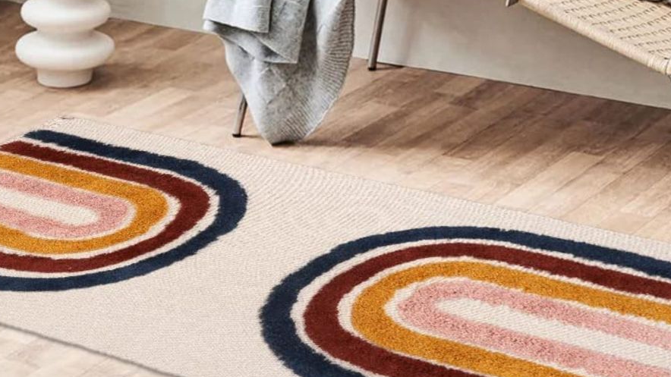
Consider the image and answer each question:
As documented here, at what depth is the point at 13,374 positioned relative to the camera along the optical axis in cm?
207

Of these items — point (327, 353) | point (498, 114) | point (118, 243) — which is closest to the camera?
point (327, 353)

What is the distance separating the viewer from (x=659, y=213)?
8.81ft

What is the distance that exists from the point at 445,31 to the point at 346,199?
0.87 m

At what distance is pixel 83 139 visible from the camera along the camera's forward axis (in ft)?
9.83

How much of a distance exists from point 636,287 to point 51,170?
3.90 ft

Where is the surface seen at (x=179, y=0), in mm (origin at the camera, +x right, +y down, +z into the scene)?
(-418, -505, 3768)

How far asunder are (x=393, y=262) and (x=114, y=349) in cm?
54

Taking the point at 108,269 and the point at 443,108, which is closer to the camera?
the point at 108,269

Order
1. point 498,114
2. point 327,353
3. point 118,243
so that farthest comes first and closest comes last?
1. point 498,114
2. point 118,243
3. point 327,353

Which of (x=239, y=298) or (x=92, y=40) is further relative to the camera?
(x=92, y=40)

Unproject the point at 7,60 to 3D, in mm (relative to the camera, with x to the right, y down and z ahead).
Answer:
(-828, -324, 3542)

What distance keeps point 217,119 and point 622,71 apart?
0.94 m

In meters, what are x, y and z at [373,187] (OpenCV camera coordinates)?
(0.08, 0.00, 2.77)

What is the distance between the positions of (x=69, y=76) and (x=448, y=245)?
1.22m

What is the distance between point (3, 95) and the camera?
10.8 feet

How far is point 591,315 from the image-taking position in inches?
88.9

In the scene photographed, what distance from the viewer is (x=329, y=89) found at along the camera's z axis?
295cm

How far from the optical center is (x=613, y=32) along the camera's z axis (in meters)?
2.65

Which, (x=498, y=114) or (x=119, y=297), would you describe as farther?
(x=498, y=114)

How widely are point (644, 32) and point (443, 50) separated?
2.76 feet

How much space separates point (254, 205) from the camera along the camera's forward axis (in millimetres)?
2673

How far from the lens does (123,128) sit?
307cm
